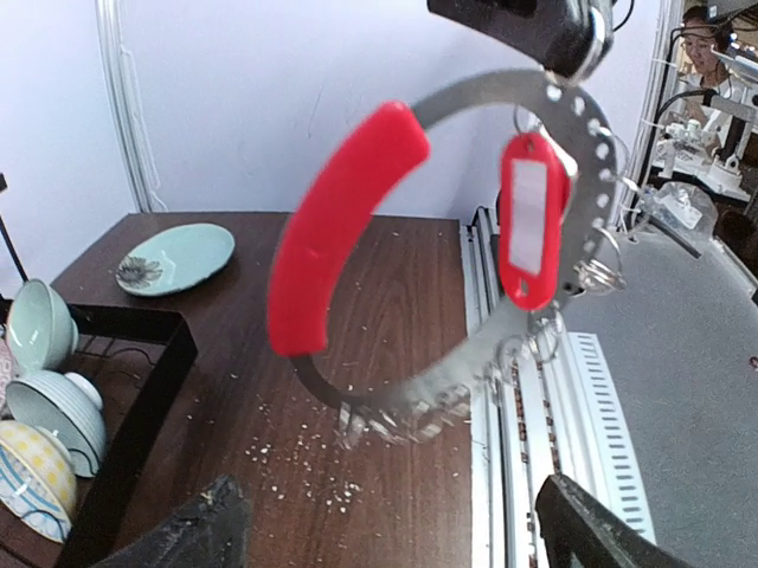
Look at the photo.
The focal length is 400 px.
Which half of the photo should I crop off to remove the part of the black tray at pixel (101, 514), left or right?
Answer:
left
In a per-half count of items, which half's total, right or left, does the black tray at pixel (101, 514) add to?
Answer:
left
